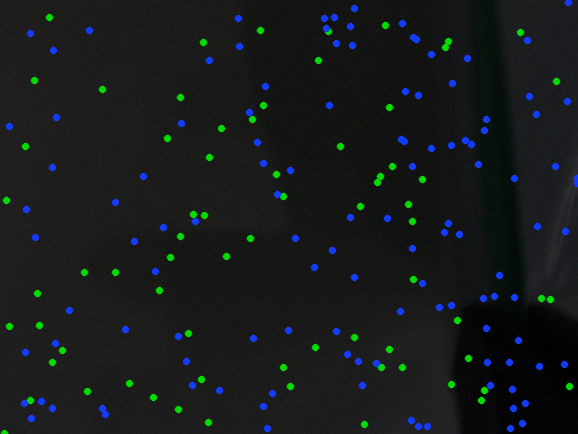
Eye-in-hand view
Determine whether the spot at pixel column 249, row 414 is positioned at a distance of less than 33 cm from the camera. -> yes
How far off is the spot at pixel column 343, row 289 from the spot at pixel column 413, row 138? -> 8.3 cm
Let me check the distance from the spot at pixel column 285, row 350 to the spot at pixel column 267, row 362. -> 1.0 cm
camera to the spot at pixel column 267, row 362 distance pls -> 26.4 cm
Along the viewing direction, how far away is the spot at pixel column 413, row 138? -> 27.9 cm
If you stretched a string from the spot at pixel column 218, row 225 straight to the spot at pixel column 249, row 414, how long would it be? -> 9.1 cm
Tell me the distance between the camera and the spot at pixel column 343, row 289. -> 27.2 cm
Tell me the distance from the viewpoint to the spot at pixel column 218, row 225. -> 26.1 cm
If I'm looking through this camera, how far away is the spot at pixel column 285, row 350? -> 26.6 cm
